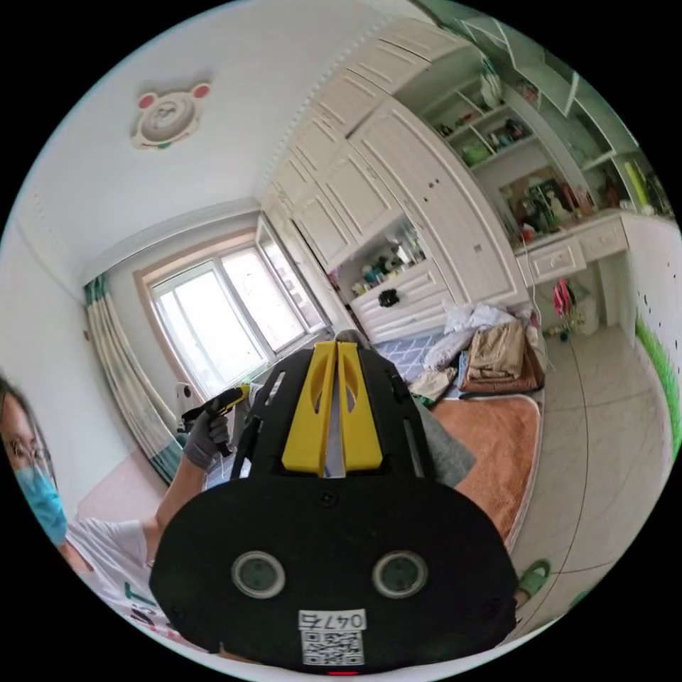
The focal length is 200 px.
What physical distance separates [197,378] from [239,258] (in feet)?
5.958

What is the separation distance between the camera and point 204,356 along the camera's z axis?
7.247ft

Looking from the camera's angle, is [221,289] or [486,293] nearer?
[486,293]

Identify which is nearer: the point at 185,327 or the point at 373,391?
the point at 373,391

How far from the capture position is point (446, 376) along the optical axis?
1.081 m

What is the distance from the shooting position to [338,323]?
2.459 metres

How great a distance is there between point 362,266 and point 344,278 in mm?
290

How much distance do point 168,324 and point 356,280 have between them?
2447 millimetres

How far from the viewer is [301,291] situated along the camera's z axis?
2.594 metres

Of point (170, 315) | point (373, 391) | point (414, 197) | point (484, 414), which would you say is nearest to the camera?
point (373, 391)

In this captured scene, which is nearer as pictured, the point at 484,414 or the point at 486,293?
the point at 484,414

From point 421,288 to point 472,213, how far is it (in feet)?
2.466

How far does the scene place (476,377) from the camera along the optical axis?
82.5cm

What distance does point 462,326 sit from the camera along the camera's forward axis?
4.200ft

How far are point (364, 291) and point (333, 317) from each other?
21.04 inches

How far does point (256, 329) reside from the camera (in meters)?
2.598

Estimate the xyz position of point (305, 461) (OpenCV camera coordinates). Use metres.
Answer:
(-0.013, 0.038, 0.060)

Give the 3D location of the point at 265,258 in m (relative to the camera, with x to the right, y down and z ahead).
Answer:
(-1.196, -1.339, 2.734)

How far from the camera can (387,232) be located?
1667 mm

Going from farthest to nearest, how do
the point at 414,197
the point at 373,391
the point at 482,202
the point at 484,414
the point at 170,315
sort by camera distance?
the point at 170,315 > the point at 414,197 > the point at 482,202 > the point at 484,414 > the point at 373,391

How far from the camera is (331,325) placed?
247.5cm

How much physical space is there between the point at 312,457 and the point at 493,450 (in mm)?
823

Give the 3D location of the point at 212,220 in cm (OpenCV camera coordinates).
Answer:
(-163.5, -156.6, 186.1)
